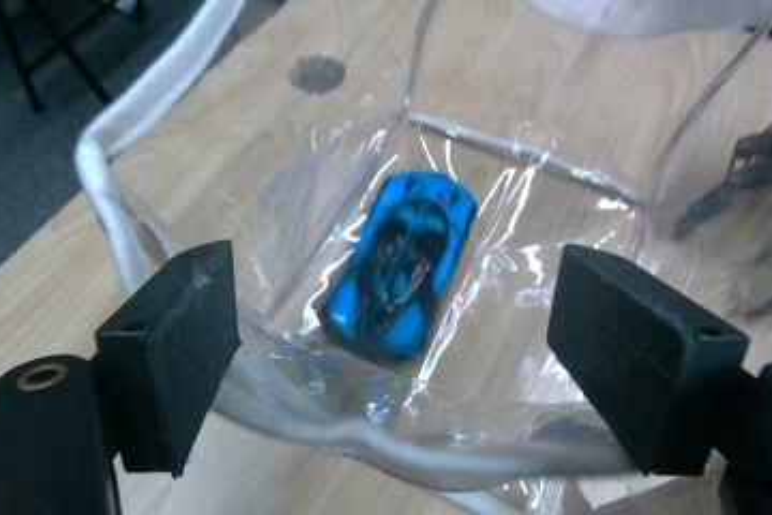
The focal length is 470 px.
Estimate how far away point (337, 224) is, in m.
0.335
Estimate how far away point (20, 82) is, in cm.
132.7
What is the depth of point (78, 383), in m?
0.063
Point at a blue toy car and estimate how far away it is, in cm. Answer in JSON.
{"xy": [404, 262], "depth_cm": 28.2}
